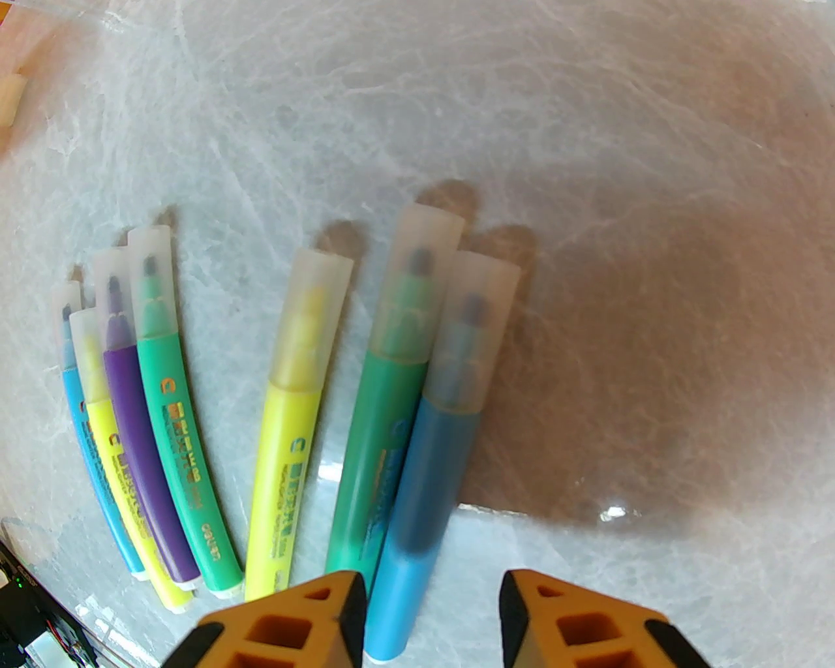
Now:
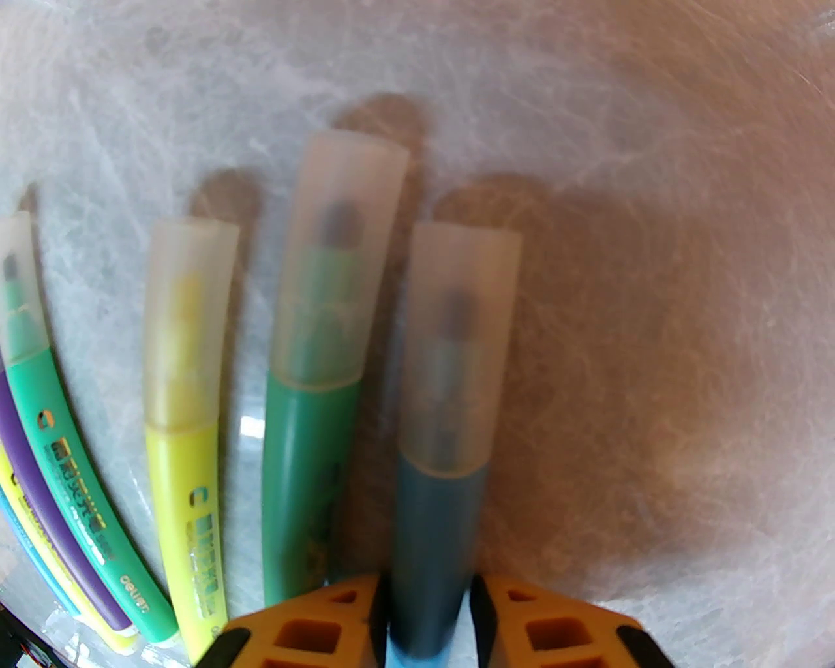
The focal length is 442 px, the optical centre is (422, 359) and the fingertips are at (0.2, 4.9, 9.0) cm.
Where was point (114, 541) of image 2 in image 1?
[203, 494]
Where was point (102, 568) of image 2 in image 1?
[186, 515]
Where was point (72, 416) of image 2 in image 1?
[189, 389]
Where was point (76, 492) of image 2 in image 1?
[182, 447]
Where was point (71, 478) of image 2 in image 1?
[179, 435]
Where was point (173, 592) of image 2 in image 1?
[252, 534]
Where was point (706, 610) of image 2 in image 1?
[695, 595]
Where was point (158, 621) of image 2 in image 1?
[223, 571]
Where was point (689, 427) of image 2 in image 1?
[661, 416]
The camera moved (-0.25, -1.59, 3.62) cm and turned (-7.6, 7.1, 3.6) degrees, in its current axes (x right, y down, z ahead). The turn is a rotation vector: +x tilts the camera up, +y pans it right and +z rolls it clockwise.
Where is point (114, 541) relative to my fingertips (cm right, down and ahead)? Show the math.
Same point in image 1: (203, 494)
Lens distortion: too large to triangulate
Depth ~ 8.7 cm
Right of the camera ~ -8.3 cm
Down from the camera ~ 4.9 cm
Offset = (right, down, depth) - fingertips = (-8.3, 4.9, 8.7) - (0.2, 4.9, 9.0) = (-8.5, 0.0, -0.3) cm
Would the fingertips close on that exact spot? no
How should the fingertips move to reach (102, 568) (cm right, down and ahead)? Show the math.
Same point in image 1: (186, 515)
Lens distortion: too large to triangulate
Depth ~ 8.3 cm
Right of the camera ~ -8.8 cm
Down from the camera ~ 5.8 cm
Offset = (right, down, depth) - fingertips = (-8.8, 5.8, 8.3) - (0.2, 4.9, 9.0) = (-9.0, 0.9, -0.7) cm
Would the fingertips close on that exact spot? no
